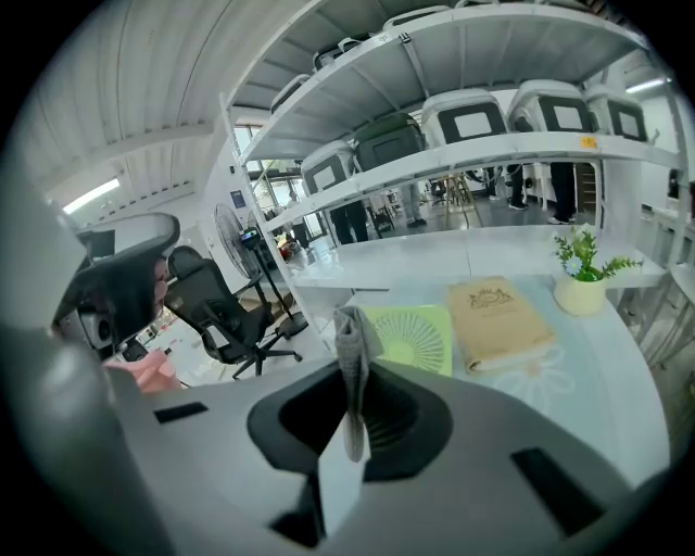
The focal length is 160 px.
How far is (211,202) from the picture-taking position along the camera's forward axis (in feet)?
9.081

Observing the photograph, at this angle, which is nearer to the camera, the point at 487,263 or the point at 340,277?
the point at 487,263

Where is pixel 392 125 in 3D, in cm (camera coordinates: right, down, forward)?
(15.6, -60.5, 51.1)

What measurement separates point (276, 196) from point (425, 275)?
5091mm

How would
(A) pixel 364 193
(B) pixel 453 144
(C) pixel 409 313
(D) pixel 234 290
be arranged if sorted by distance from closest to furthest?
(C) pixel 409 313 → (B) pixel 453 144 → (A) pixel 364 193 → (D) pixel 234 290

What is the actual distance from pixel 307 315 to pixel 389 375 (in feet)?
3.788

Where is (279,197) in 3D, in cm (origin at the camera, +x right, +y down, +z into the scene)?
(-221.0, -235.4, 437.0)

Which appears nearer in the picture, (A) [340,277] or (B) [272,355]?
(A) [340,277]

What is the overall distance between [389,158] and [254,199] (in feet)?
2.507

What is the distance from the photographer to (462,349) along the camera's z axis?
0.237 meters

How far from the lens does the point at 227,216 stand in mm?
1203

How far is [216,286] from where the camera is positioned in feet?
2.542

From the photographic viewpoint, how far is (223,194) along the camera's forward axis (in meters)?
3.002

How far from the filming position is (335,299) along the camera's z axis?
202.1 centimetres

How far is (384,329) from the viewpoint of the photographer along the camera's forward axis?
8.81 inches

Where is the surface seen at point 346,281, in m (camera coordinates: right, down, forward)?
(-0.031, 0.028, 0.755)

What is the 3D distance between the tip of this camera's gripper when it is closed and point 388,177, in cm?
49.6

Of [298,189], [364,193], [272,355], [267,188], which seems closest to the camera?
[364,193]

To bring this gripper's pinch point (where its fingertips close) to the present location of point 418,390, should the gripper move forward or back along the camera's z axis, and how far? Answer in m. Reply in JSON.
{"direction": "back", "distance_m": 0.044}

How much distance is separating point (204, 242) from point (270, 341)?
2.831m

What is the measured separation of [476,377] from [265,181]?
5.546 metres

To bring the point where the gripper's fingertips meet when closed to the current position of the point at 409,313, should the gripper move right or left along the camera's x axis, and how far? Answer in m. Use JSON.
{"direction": "right", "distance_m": 0.082}

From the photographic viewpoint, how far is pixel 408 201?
2.973 meters

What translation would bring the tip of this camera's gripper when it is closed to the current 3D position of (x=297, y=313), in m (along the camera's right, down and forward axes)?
(-0.691, 0.410, 1.821)

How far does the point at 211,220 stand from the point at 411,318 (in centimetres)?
418.4

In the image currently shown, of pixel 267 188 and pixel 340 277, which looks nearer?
pixel 340 277

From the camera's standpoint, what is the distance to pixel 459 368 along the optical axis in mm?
232
